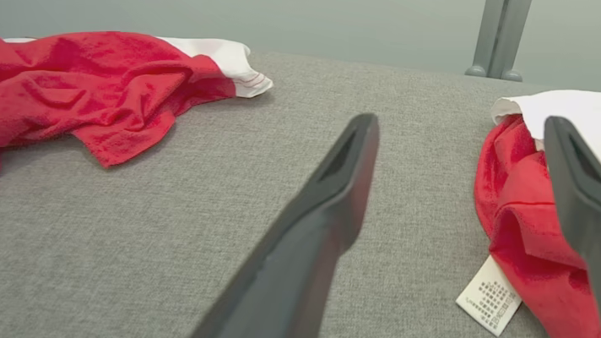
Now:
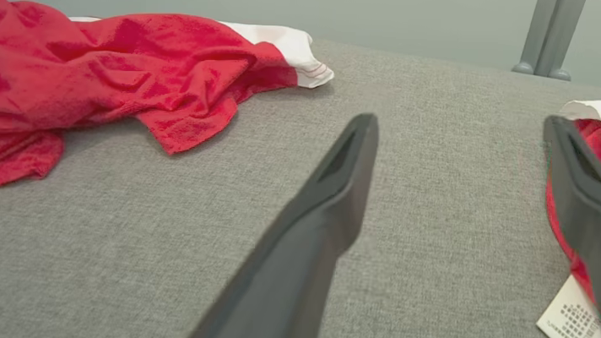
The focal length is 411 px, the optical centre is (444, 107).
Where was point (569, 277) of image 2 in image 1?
[488, 258]
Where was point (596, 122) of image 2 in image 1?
[519, 115]
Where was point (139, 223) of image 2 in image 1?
[75, 234]
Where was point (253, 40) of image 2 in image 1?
[191, 54]
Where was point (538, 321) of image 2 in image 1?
[458, 299]
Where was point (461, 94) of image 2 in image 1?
[400, 97]
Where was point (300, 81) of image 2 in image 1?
[239, 91]
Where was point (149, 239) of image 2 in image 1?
[85, 248]
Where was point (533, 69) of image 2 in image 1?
[486, 72]
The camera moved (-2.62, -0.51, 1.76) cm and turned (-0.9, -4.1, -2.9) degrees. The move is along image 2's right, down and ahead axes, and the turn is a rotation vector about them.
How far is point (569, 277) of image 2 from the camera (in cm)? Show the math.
Same point in image 1: (488, 258)
Lens distortion: small
Without the rotation = (488, 258) rotated by (0.9, 4.1, 2.9) degrees = (510, 255)
Disparity in x = 510 - 569 = -59 px
Pixels from centre = 510 - 444 = 66 px
Depth = (focal length * move right - pixels from centre * move ahead) / disparity = (411 * (-2.62) - 66 * 1.76) / (-59) = (-1076.82 - 116.16) / (-59) = -1192.98 / (-59) = 20.2 cm
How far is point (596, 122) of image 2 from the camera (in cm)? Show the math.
Same point in image 1: (519, 115)
Lens distortion: small
Without the rotation = (519, 115) rotated by (0.9, 4.1, 2.9) degrees = (549, 113)
Disparity in x = 549 - 596 = -47 px
Pixels from centre = 549 - 444 = 105 px
Depth = (focal length * move right - pixels from centre * move ahead) / disparity = (411 * (-2.62) - 105 * 1.76) / (-47) = (-1076.82 - 184.8) / (-47) = -1261.62 / (-47) = 26.8 cm
